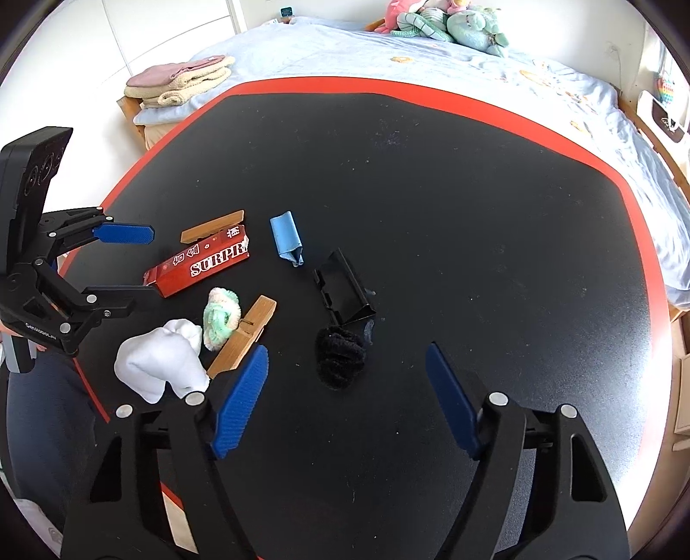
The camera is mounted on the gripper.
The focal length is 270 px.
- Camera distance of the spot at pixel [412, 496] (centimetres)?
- Its depth is about 10 centimetres.
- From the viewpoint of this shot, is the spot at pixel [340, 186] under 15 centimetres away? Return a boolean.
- False
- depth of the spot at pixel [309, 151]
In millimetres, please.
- Approximately 231 millimetres.
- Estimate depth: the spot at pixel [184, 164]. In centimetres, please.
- Roughly 26 centimetres.
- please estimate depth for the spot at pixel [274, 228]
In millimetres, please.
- Depth: 163 millimetres.
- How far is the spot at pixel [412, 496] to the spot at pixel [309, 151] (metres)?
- My estimate is 0.28 metres.
